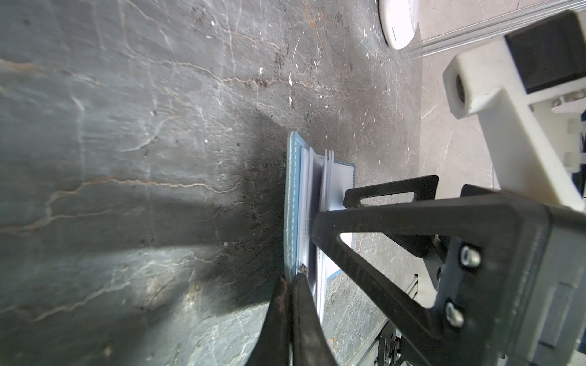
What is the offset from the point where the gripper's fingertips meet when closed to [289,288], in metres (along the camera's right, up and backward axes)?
(-0.001, 0.007, 0.011)

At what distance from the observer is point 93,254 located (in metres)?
0.069

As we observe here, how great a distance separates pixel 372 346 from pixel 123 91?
15.50 inches

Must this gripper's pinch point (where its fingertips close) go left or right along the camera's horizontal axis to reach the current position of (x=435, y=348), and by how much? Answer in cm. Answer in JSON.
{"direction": "right", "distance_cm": 5.5}

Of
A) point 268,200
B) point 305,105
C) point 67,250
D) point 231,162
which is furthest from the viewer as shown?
point 305,105

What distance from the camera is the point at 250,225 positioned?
120 millimetres

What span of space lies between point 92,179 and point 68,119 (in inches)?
0.73

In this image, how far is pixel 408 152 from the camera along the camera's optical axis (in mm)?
502

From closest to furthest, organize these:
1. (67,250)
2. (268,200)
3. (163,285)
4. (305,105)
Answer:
1. (67,250)
2. (163,285)
3. (268,200)
4. (305,105)

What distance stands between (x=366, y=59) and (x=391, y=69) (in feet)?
0.443

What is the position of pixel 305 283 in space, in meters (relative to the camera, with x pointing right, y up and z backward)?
(0.006, -0.043, -0.085)

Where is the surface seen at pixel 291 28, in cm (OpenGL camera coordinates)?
(0.0, 9.8, -14.8)

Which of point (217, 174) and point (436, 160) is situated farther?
point (436, 160)

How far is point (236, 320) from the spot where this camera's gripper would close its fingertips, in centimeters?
4.3

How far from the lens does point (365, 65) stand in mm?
265

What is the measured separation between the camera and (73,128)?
65 millimetres

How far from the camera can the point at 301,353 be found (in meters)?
0.056

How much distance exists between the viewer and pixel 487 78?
10.4cm

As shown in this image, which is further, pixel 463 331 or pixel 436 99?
pixel 436 99

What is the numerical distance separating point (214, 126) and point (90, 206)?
5.5cm

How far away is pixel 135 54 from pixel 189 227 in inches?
2.66

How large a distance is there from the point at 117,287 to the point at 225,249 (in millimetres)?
44

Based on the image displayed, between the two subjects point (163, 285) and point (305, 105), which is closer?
point (163, 285)

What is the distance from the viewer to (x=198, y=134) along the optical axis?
9.6 centimetres

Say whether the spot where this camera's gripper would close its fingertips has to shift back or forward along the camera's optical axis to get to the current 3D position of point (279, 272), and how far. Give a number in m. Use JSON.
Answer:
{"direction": "forward", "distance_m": 0.046}

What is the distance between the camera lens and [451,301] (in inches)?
3.05

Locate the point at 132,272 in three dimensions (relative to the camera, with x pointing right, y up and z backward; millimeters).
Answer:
(-60, -35, -77)
